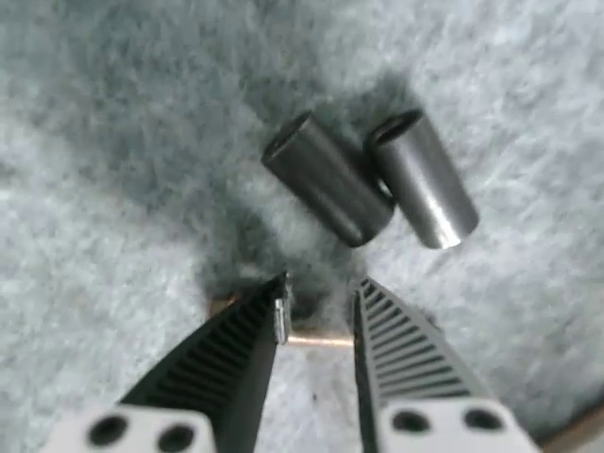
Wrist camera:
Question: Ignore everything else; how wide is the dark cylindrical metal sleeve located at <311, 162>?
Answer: 0.017 meters.

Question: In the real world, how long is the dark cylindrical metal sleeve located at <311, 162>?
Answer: 0.038 meters.

